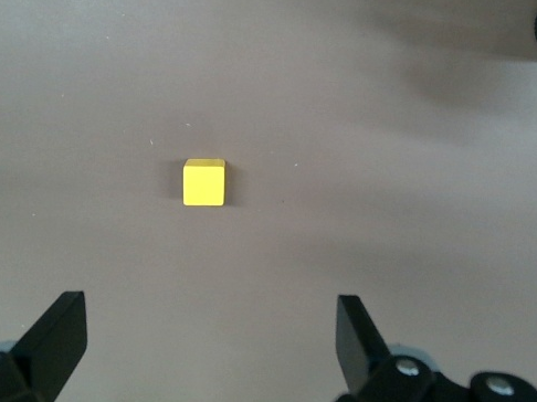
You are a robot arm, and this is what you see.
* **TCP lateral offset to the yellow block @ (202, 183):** left by 3.5 cm
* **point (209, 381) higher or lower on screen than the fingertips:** lower
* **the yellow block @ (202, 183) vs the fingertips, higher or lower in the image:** higher
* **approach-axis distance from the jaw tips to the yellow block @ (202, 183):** 35.8 cm
